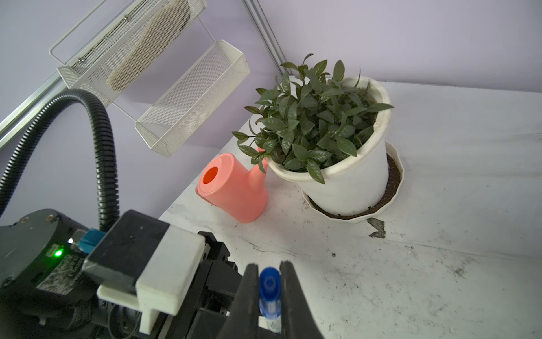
Estimate the pink watering can's real width, not how big it looks in the image. Roughly is fine.
The pink watering can: about 9 cm.

Which sits further from the lens, the pink watering can or the potted plant?
The more distant is the pink watering can.

Length of the pink watering can (longest side)? Roughly is fine.
I'd guess 14 cm.

What's the depth to the blue pen cap at pixel (270, 276)? Roughly is fine.
Maybe 8 cm.

